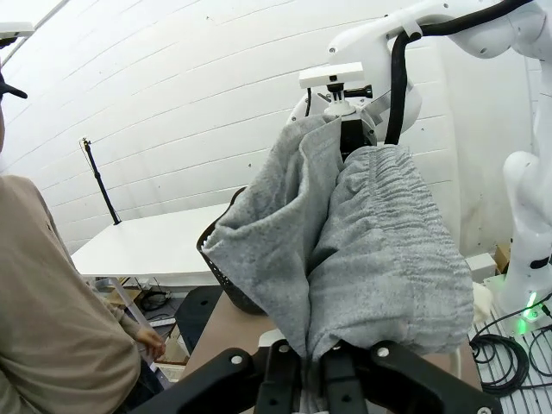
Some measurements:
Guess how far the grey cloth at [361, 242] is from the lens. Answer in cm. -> 13.2 cm from the camera.
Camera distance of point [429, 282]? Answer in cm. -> The camera is 11.5 cm from point [429, 282].
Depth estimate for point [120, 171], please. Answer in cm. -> Approximately 207.3 cm.
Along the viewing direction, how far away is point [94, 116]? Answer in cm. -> Looks like 191.2 cm.
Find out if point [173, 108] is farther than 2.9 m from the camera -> no
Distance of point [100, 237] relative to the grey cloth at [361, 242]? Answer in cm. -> It's about 182.7 cm.
